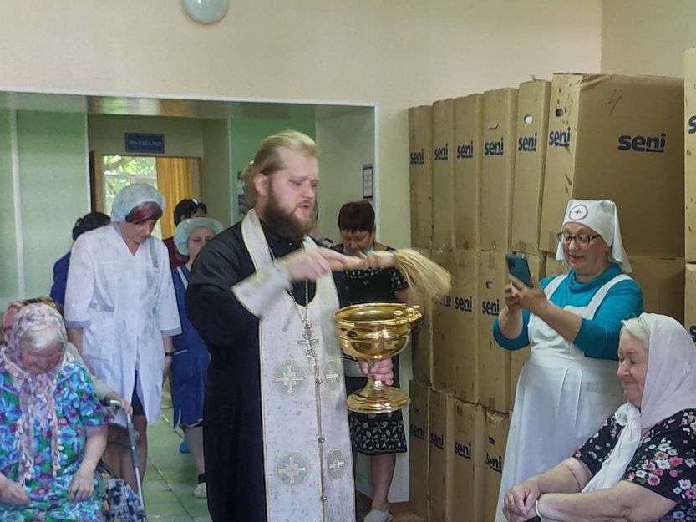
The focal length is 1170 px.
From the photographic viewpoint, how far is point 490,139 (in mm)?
4959

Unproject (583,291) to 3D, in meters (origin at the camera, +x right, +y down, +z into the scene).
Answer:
(0.77, 0.10, 3.78)

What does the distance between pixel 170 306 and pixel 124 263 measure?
34cm

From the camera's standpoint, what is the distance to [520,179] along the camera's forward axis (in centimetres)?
469

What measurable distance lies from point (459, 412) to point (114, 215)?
1.74 meters

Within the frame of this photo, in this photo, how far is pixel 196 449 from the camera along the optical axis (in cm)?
608

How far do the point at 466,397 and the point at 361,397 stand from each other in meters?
2.16

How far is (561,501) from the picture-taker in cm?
281

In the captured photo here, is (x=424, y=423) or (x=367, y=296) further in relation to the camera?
(x=424, y=423)

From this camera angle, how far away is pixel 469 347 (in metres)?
5.13

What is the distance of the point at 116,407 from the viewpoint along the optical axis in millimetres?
4298

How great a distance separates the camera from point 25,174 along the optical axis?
656 centimetres

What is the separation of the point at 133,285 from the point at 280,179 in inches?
88.0

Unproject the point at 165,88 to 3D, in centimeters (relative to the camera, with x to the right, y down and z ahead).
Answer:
(-80, -76, 546)

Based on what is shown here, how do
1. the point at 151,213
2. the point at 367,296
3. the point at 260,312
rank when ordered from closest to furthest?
1. the point at 260,312
2. the point at 367,296
3. the point at 151,213

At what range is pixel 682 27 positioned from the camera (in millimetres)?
5363

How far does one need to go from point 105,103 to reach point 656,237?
8.71ft

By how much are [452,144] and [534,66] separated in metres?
0.97

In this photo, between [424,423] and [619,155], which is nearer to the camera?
[619,155]

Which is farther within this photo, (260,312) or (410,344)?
(410,344)

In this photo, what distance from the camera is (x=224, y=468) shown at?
3.16 meters

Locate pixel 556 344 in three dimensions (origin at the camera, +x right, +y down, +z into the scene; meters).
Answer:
(0.69, 0.27, 3.79)

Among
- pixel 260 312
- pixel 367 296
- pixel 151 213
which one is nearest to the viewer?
pixel 260 312
